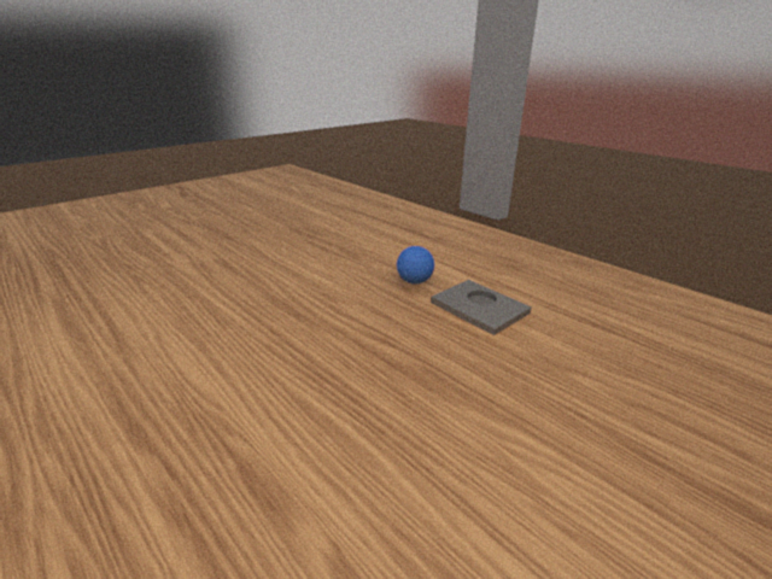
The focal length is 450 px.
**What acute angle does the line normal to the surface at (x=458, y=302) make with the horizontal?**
~89 deg

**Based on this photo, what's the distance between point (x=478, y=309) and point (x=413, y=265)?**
~8.5 cm

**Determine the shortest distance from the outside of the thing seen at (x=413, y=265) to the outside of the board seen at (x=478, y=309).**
~2.6 cm

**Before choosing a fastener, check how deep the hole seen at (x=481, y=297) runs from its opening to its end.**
~0.7 cm

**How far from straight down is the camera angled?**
~62 deg

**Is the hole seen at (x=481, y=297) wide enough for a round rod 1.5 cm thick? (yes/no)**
yes

